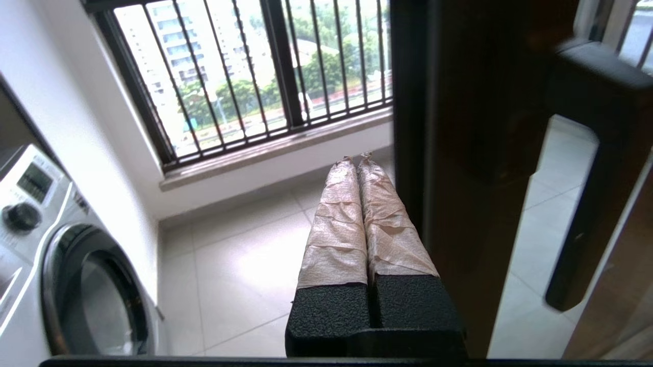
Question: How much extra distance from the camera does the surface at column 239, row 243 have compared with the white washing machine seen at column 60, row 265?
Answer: 1.02 m

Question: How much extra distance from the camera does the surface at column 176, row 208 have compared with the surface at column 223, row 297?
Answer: 0.34 m

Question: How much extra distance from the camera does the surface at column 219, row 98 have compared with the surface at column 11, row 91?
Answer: 0.90 m

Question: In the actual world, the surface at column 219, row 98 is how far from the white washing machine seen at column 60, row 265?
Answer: 1.24 m

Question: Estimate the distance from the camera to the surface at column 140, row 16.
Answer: 1.44 m

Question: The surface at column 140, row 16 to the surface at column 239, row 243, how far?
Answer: 1.15 m

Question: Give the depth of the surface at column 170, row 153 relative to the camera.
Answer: 1.74 m

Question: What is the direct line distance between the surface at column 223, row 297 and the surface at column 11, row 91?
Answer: 1.01 m

